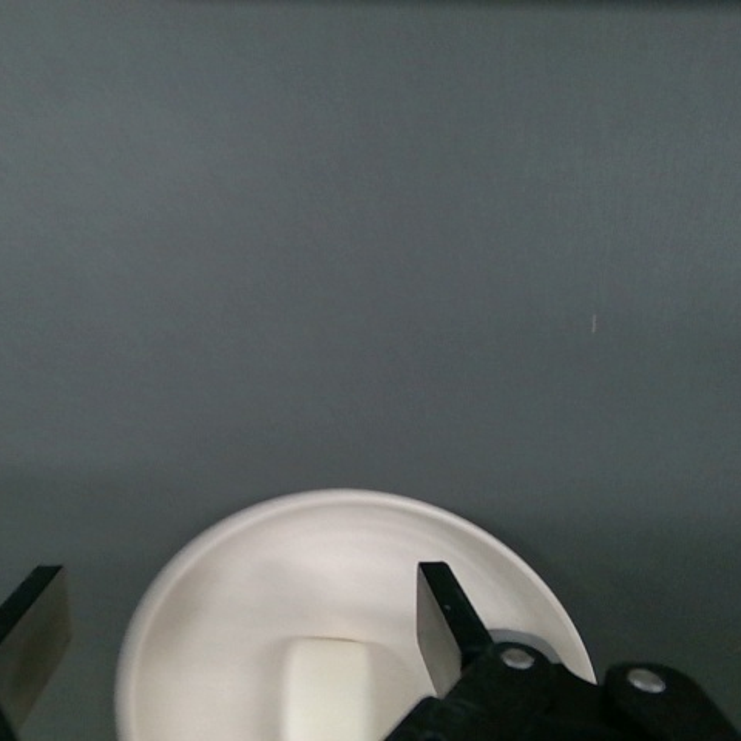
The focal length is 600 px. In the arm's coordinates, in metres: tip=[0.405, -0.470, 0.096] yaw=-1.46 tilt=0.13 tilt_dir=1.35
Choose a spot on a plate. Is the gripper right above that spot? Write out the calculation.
Plate: pixel (233, 593)
Where the gripper would land: (284, 515)
Offset right in the picture ≈ -0.024 m
Offset up in the picture ≈ -0.037 m
Picture right, in the arm's axes = (cos(yaw), sin(yaw)) = (cos(-1.46), sin(-1.46)) = (0.111, -0.994)
Picture up, in the arm's axes = (-sin(yaw), cos(yaw)) = (0.994, 0.111)
Move = offset right × picture right + offset up × picture up = -0.024 × (0.111, -0.994) + (-0.037) × (0.994, 0.111) = (-0.039, 0.020) m
Target = tip + move = (0.405, -0.470) + (-0.039, 0.020) = (0.366, -0.450) m
Length of the move = √((-0.039)² + 0.020²) = 0.044 m
Lined up (within 0.02 m)? 0.044 ≥ 0.02, so no
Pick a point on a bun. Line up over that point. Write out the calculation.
Bun: pixel (332, 689)
Where the gripper would land: (284, 515)
Offset right in the picture ≈ 0.018 m
Offset up in the picture ≈ -0.082 m
Picture right, in the arm's axes = (cos(yaw), sin(yaw)) = (cos(-1.46), sin(-1.46)) = (0.111, -0.994)
Picture up, in the arm's axes = (-sin(yaw), cos(yaw)) = (0.994, 0.111)
Move = offset right × picture right + offset up × picture up = 0.018 × (0.111, -0.994) + (-0.082) × (0.994, 0.111) = (-0.080, -0.027) m
Target = tip + move = (0.405, -0.470) + (-0.080, -0.027) = (0.325, -0.497) m
Length of the move = √((-0.080)² + (-0.027)²) = 0.084 m
Lined up to begin with (within 0.02 m)? 0.084 ≥ 0.02, so no
